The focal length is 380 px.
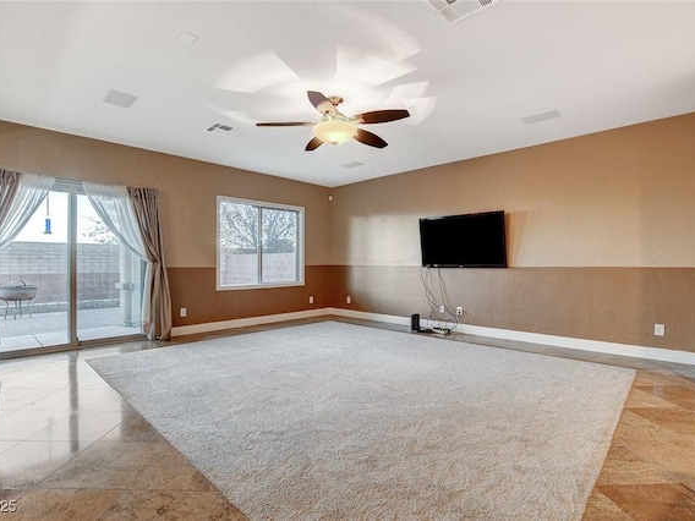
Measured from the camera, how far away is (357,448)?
2346mm

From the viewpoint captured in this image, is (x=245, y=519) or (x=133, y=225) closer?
(x=245, y=519)

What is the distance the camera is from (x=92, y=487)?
6.32 feet

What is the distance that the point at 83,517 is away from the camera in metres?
1.69

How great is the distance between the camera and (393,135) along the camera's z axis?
5.02 meters

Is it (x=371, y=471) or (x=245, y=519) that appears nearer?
(x=245, y=519)

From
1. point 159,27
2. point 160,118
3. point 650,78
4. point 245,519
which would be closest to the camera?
point 245,519

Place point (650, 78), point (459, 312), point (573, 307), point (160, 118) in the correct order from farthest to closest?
point (459, 312) → point (573, 307) → point (160, 118) → point (650, 78)

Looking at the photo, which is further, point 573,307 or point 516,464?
point 573,307

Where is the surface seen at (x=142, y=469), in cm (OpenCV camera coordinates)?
(-113, 115, 210)

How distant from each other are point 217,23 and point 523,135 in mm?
4004

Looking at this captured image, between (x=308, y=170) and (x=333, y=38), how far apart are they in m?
4.08

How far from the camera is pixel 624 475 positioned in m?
2.10

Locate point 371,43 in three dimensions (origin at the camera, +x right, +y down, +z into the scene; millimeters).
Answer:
(177, -1639, 2903)

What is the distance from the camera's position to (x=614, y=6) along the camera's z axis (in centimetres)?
254

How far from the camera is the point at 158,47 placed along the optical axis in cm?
292

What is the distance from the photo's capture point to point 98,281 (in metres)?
5.15

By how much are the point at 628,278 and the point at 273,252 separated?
5572mm

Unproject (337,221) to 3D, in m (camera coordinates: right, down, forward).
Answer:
(-0.23, -0.83, 8.27)

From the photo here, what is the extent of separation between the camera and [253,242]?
711cm

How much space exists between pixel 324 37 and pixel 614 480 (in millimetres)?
3302

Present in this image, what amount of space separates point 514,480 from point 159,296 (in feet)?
16.5

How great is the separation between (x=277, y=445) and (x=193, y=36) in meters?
2.91
